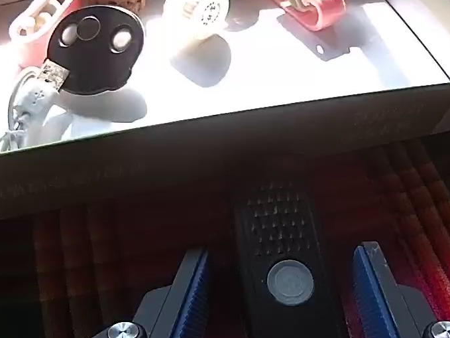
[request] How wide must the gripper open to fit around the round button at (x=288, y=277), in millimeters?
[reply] roughly 13 mm
